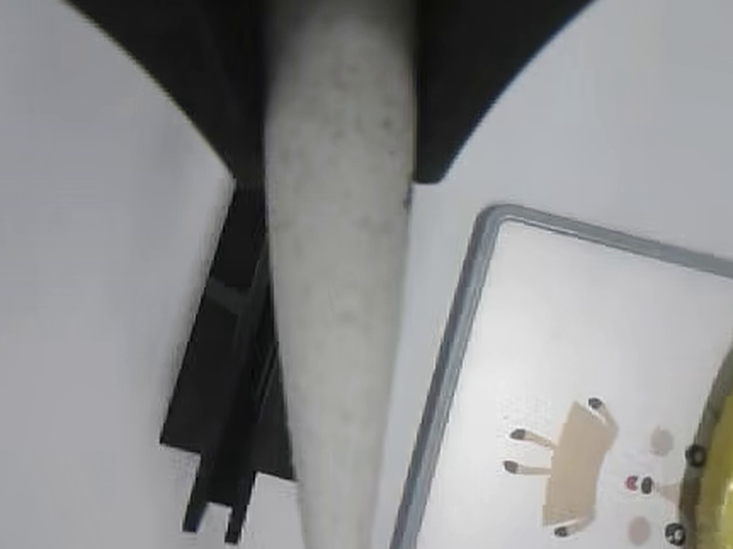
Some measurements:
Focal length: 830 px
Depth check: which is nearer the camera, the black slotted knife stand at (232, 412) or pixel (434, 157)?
pixel (434, 157)
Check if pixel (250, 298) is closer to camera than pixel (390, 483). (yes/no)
Yes.
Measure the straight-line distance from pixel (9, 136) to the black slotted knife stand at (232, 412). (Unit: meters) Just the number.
0.205
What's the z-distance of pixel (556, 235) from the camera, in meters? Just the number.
0.398
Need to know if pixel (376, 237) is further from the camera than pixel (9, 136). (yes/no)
No.
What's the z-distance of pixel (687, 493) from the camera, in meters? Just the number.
0.397
